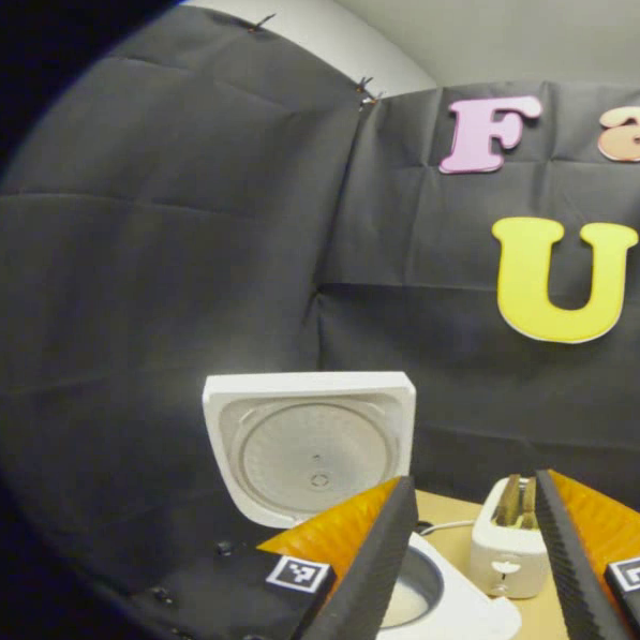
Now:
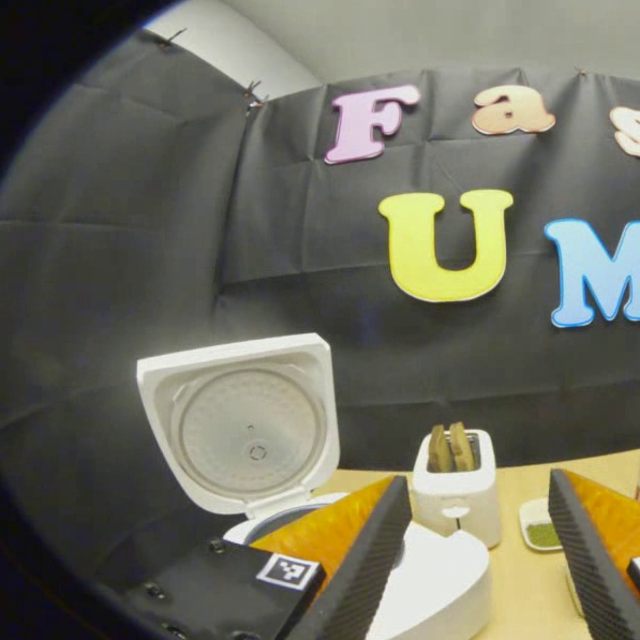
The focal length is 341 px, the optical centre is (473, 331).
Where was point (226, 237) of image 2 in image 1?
[331, 236]
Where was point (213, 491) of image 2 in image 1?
[265, 506]
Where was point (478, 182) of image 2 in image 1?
[602, 214]
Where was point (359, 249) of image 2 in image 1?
[467, 269]
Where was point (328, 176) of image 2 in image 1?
[442, 186]
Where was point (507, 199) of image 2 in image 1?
[631, 238]
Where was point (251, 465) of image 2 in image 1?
[310, 490]
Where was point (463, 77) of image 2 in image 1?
[587, 93]
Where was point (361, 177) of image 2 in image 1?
[477, 192]
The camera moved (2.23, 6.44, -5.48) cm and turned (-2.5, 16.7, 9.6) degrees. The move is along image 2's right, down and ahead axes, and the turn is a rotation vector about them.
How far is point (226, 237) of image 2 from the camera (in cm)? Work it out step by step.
In image 1: (331, 236)
Lens distortion: too large to triangulate
Depth ≈ 85.0 cm
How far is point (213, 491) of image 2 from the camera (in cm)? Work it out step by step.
In image 1: (265, 506)
Lens distortion: too large to triangulate
Depth ≈ 30.6 cm
